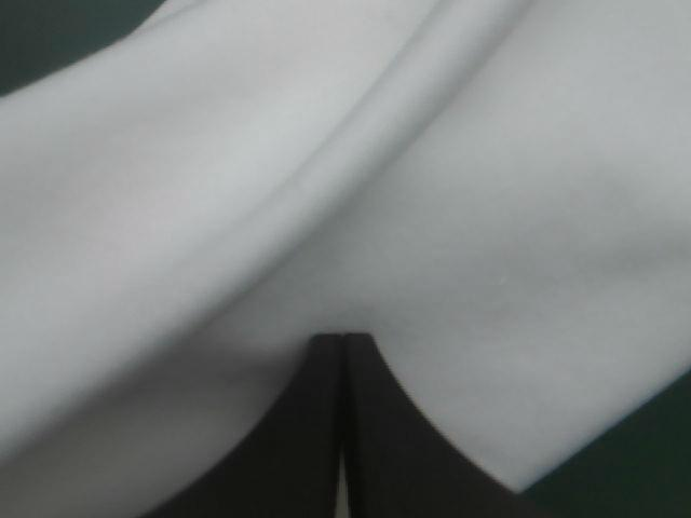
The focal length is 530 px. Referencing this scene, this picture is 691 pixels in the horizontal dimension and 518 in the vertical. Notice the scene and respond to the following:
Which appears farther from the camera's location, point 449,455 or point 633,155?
point 633,155

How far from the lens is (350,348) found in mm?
107

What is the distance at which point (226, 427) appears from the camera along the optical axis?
124mm

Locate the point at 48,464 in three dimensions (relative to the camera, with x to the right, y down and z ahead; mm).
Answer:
(-64, 51, 118)

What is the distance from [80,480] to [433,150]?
108mm

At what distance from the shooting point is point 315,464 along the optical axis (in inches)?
2.74

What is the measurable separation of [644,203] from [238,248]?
0.310 ft

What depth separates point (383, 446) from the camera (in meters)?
0.075

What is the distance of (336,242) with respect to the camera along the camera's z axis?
120 mm

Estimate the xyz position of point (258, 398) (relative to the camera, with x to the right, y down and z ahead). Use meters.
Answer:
(-0.019, 0.039, 0.124)

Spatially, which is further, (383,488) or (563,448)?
(563,448)

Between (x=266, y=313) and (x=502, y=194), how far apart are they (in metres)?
0.061

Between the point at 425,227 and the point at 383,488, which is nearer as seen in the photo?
the point at 383,488

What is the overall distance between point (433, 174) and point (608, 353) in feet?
0.206

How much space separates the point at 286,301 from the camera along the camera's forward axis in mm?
120

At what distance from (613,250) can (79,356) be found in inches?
4.74

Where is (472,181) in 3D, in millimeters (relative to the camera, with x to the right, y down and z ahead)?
(30, -12, 123)

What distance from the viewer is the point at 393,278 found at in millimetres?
123

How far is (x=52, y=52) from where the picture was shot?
0.393ft

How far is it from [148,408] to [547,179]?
0.104 m

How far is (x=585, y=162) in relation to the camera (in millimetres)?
125
